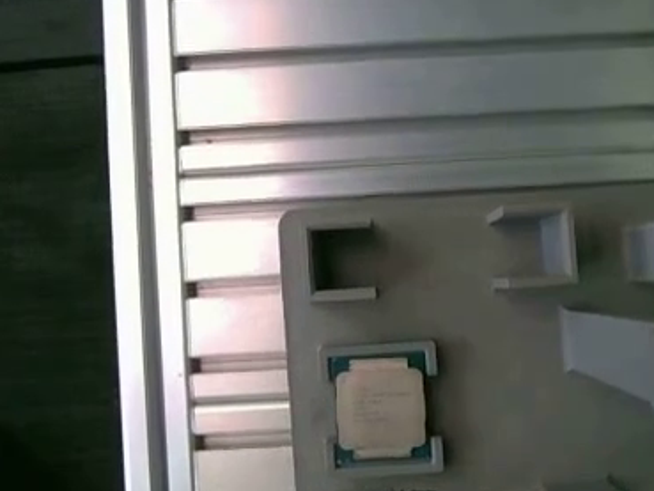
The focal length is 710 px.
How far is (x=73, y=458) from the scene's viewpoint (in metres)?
1.21

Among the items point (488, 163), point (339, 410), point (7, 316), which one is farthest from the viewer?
point (7, 316)

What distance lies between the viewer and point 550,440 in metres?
0.35

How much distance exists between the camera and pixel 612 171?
363 mm

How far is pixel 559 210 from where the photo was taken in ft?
1.05

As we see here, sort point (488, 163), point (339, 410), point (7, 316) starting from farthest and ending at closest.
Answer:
1. point (7, 316)
2. point (488, 163)
3. point (339, 410)

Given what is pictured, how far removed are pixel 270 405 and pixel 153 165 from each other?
0.462ft

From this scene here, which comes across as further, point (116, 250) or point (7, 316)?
point (7, 316)

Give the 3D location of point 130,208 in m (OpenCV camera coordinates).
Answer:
(-0.103, -0.020, 0.374)

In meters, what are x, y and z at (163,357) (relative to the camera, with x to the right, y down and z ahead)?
(-0.085, 0.058, 0.371)

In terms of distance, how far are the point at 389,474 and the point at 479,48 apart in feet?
0.74

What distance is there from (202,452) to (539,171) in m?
0.23

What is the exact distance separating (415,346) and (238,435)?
0.345 ft

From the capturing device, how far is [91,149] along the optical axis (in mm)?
1246

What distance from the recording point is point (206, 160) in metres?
0.38

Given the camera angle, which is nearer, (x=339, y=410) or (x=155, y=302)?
(x=339, y=410)

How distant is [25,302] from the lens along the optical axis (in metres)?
1.24

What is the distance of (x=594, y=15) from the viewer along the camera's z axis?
36.7cm

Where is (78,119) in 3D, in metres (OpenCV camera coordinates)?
(-0.432, -0.220, 1.250)

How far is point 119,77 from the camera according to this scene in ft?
1.24

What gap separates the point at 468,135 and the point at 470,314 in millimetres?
94

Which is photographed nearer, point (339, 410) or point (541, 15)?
point (339, 410)

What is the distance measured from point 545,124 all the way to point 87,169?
3.370 ft
